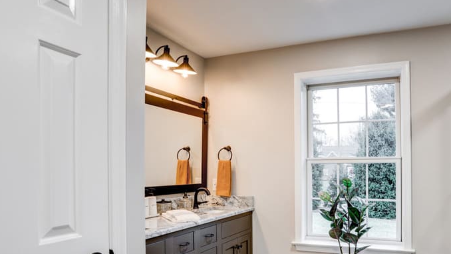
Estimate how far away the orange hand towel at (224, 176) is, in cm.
339.1
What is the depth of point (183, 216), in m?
2.49
